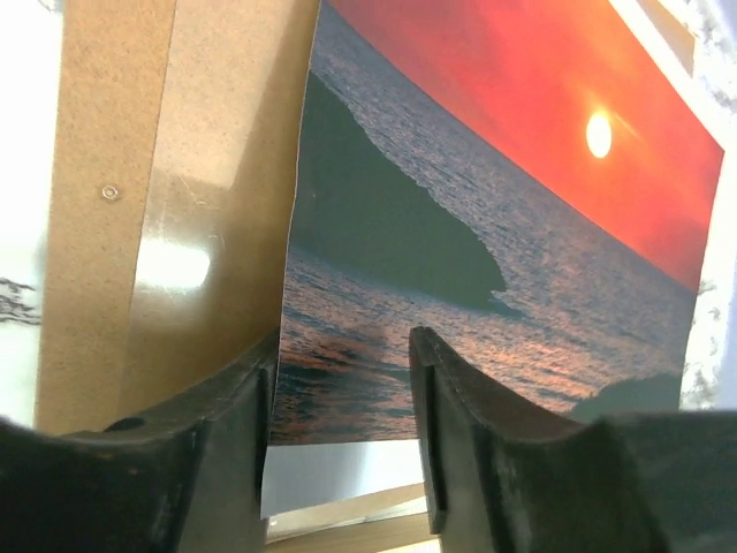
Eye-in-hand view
Q: What distance is pixel (342, 22) from the camera at?
A: 6.3 cm
B: 16.2 cm
C: 25.8 cm
D: 10.1 cm
A: B: 16.2 cm
Q: Which of these is closer to the viewer: pixel (430, 59) or pixel (500, 179)?
A: pixel (430, 59)
B: pixel (500, 179)
A: A: pixel (430, 59)
Q: what is distance of pixel (678, 219) to the camera
A: 23.0 cm
B: 35.4 cm
A: B: 35.4 cm
Q: Estimate depth: pixel (371, 288).
A: 17.1 cm
B: 37.4 cm
C: 82.0 cm
D: 7.8 cm
A: A: 17.1 cm
Q: camera to pixel (73, 222) distance pls
A: 11.7 cm
B: 24.2 cm
A: A: 11.7 cm
Q: what is distance of pixel (395, 522) to the camera
A: 11.0 cm
B: 18.5 cm
A: B: 18.5 cm
